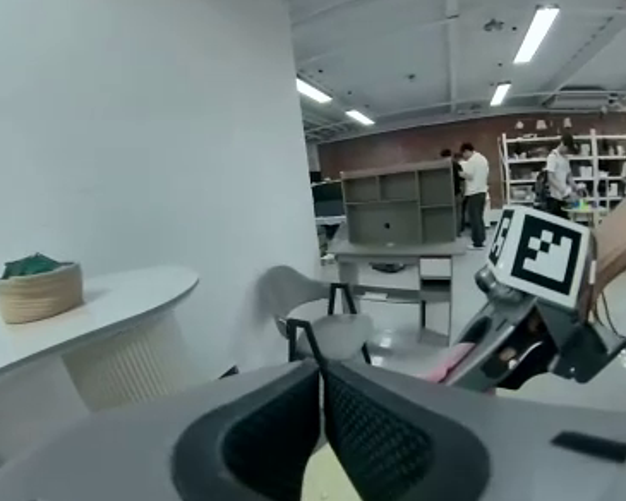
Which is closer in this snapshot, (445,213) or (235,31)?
(235,31)

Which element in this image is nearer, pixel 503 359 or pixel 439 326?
pixel 503 359

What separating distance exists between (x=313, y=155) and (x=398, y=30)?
297.8 centimetres

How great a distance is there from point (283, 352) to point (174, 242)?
1044mm

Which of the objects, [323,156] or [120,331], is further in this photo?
[323,156]

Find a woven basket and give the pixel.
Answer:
(38,290)

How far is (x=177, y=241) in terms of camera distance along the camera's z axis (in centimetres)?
102.8

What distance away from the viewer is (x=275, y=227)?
161.3 centimetres

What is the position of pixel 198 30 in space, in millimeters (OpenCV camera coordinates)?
(-601, -1126, 996)

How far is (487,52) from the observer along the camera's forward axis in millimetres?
2531

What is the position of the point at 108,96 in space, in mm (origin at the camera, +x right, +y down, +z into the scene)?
(-760, -553, 710)

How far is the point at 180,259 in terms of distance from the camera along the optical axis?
1042 millimetres

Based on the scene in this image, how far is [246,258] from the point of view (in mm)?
1392

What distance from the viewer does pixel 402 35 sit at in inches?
93.28

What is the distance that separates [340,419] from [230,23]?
6.076 feet

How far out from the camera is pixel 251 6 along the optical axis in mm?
1305

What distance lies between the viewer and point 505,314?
0.188 meters

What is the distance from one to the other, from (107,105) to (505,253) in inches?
46.36
